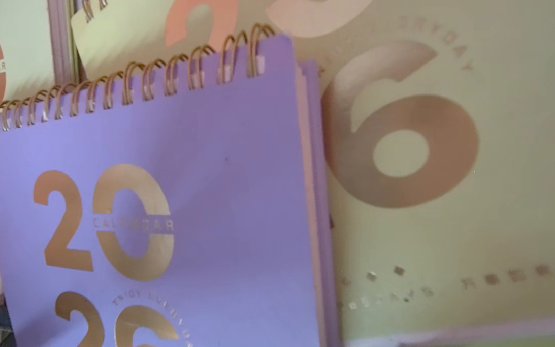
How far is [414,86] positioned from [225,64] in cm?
4.6

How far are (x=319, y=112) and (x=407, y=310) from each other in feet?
0.183

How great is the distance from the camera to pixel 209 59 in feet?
0.280

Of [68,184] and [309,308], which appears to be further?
[68,184]

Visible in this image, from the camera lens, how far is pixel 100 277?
0.366 feet

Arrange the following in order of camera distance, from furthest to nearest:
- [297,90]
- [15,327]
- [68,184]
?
[15,327], [68,184], [297,90]

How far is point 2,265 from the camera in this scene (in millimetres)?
133

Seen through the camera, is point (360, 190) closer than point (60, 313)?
Yes

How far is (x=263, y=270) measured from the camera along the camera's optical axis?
88mm

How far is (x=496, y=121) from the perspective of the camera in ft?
0.281

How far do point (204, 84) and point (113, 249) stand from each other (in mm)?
62

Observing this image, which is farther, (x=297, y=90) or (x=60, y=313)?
(x=60, y=313)

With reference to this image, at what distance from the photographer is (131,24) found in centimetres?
11.8

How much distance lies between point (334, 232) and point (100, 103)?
0.080 metres

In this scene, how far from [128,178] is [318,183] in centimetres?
5.7

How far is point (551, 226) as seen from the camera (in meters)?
0.086

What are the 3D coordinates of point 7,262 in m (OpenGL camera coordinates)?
(-0.119, -0.037, -0.131)

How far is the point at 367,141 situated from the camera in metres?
0.095

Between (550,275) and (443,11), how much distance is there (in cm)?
6.0

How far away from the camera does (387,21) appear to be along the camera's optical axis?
0.090 metres

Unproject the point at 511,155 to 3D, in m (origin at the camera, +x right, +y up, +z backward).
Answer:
(0.050, 0.003, -0.086)

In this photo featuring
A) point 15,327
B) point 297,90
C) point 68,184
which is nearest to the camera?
point 297,90

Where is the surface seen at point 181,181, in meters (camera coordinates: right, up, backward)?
(-0.027, -0.002, -0.092)
